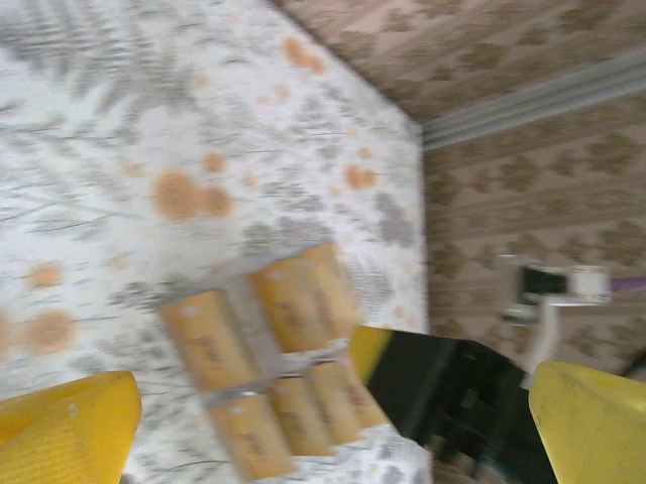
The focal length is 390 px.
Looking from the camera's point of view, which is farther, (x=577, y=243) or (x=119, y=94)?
(x=577, y=243)

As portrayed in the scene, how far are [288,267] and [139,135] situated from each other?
166mm

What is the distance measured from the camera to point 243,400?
1.094ft

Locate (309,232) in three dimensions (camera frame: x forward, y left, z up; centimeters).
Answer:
(47.6, 2.1, 1.2)

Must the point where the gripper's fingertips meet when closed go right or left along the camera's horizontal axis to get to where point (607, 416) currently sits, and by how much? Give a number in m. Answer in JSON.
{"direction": "right", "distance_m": 0.048}

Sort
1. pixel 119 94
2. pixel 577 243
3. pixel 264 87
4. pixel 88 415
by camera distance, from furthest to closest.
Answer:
pixel 577 243, pixel 264 87, pixel 119 94, pixel 88 415

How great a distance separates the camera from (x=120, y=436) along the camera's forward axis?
3.44 inches

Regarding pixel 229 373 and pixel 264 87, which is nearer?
pixel 229 373

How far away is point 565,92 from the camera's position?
63.1 cm

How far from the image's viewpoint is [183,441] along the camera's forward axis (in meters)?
0.32

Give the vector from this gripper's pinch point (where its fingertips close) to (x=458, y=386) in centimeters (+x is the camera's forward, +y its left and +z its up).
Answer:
(11.6, -6.9, -4.3)

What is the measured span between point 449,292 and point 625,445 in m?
0.68

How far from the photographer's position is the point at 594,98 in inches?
24.25

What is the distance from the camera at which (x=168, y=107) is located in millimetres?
350

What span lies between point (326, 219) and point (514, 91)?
426 mm

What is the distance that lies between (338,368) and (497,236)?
18.30 inches

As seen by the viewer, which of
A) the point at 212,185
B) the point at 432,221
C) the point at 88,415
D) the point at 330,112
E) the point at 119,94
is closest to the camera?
the point at 88,415

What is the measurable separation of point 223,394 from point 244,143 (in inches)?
9.78

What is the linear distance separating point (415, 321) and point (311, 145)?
341mm

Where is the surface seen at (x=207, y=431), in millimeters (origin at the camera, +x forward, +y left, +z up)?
(341, 104, -165)

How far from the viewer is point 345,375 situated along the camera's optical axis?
0.34 metres

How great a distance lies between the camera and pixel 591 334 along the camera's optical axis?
22.55 inches

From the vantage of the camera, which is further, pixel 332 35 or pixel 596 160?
pixel 596 160

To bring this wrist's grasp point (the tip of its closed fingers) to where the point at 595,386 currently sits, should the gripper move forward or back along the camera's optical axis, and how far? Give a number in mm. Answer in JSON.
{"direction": "back", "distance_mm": 17}

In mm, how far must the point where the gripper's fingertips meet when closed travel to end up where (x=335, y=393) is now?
270

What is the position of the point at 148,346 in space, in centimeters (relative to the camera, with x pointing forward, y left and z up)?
(31.1, 14.2, -8.3)

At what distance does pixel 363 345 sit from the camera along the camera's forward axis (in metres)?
0.24
